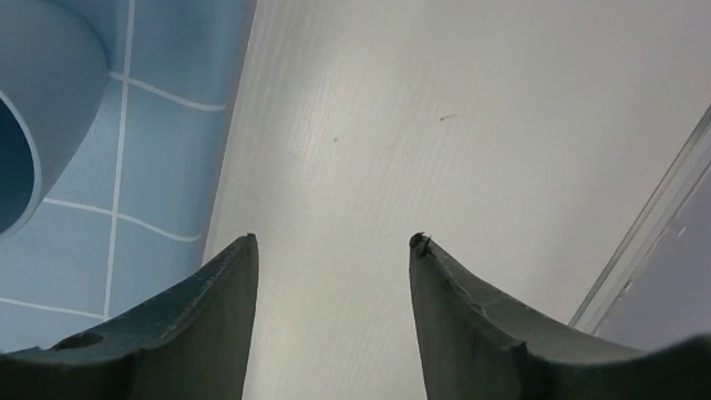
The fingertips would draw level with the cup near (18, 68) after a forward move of 47 mm.
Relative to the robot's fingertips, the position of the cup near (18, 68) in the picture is higher.
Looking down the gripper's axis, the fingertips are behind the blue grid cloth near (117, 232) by 83 mm.
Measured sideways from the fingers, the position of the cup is 100 mm left.
